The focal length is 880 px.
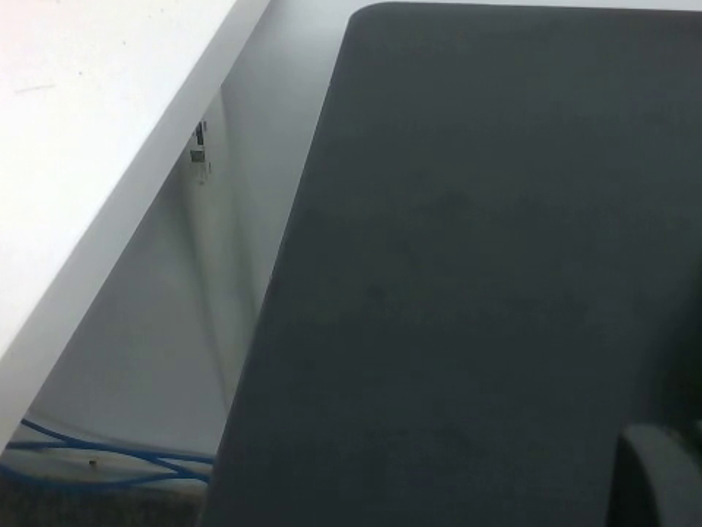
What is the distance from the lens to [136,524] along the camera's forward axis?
1194 millimetres

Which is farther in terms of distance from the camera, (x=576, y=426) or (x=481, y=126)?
(x=481, y=126)

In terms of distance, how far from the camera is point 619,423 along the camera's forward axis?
0.329 meters

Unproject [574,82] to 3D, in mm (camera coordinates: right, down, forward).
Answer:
(127, -103, 509)

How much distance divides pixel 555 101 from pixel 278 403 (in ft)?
0.831

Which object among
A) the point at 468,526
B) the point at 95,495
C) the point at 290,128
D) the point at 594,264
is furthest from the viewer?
the point at 95,495

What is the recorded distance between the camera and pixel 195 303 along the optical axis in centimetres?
83.7

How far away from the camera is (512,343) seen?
36.0cm

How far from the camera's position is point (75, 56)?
1.700 ft

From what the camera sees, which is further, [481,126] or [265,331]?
[481,126]

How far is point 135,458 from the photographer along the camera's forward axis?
108.7cm

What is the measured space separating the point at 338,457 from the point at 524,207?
0.167 metres

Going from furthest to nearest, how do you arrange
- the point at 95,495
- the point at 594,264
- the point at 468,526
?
the point at 95,495
the point at 594,264
the point at 468,526

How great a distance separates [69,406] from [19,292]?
68.1 centimetres

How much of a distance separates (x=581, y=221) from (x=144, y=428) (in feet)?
2.342

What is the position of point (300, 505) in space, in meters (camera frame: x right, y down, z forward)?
(-0.018, 0.085, 0.308)

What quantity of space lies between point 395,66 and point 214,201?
0.256 metres

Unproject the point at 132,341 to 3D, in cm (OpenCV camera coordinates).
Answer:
(-22.3, 8.0, 89.6)

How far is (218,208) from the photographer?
0.745 m

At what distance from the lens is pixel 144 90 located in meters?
0.485

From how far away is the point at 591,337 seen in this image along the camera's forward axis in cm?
36.1

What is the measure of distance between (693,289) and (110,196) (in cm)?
26.3

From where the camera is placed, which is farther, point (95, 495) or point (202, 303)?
point (95, 495)
